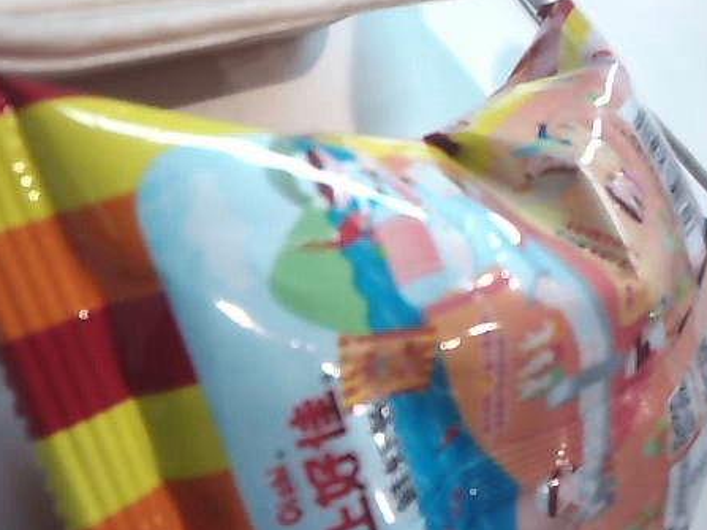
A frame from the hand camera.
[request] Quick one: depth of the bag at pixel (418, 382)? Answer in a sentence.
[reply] The bag at pixel (418, 382) sits about 0.085 m away.
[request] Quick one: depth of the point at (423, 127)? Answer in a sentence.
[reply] The point at (423, 127) sits about 0.234 m away.
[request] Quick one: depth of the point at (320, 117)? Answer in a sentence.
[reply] The point at (320, 117) sits about 0.197 m away.
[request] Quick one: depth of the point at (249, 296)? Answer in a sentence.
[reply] The point at (249, 296) sits about 0.074 m away.
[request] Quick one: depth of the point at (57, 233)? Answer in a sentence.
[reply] The point at (57, 233) sits about 0.068 m away.
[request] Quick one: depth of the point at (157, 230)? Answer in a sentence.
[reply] The point at (157, 230) sits about 0.070 m away.
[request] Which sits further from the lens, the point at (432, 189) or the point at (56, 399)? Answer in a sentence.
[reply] I think the point at (432, 189).
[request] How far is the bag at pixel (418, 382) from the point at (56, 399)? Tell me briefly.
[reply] About 0.039 m, straight-line.
